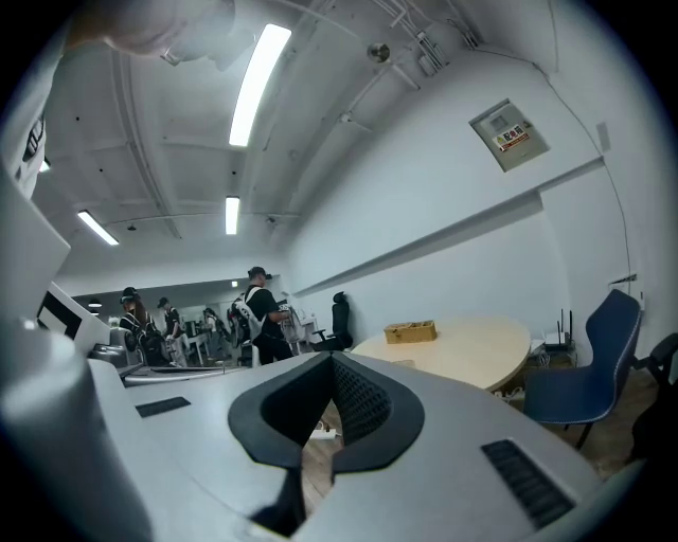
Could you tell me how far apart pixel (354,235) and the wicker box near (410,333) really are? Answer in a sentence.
From pixel (354,235) to the wicker box near (410,333) it is 4.9 ft.
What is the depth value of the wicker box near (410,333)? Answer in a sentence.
Relative to the camera, the wicker box near (410,333) sits at a depth of 2.8 ft.
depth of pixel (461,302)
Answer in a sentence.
The distance from the camera to pixel (461,302) comes out to 4.1 ft.
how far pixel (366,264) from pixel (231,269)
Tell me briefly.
The distance from pixel (366,264) to pixel (231,269) is 10.5 ft.
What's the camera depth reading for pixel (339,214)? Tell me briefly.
Pixel (339,214) appears at a camera distance of 7.4 ft.
